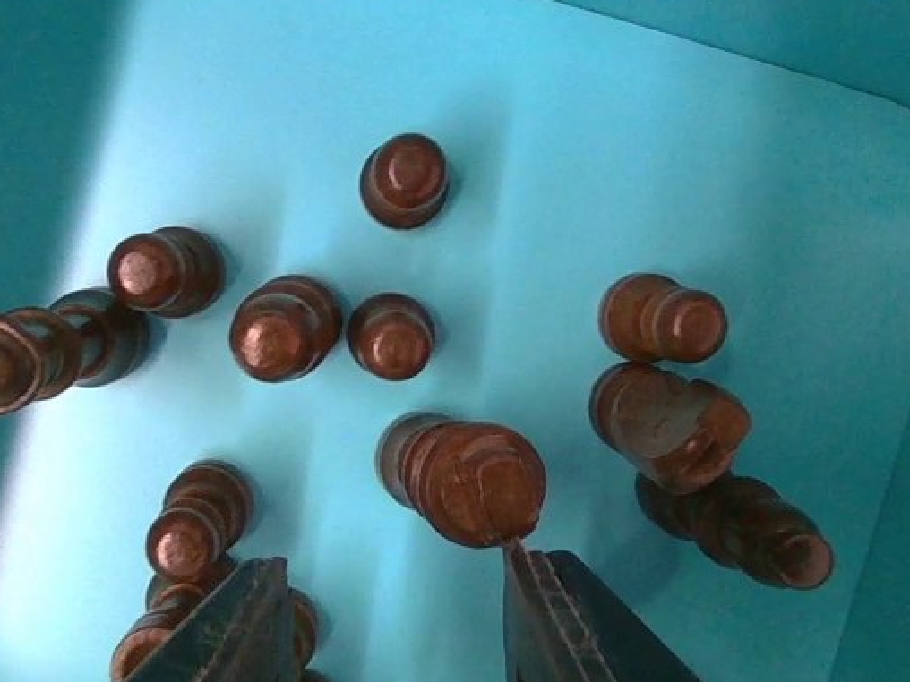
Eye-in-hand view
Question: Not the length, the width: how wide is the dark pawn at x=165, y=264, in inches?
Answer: 0.5 in

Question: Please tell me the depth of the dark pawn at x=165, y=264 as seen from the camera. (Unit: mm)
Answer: 113 mm

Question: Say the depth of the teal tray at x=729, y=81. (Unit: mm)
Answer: 140 mm

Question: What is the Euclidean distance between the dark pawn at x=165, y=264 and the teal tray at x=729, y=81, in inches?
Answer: 4.1 in

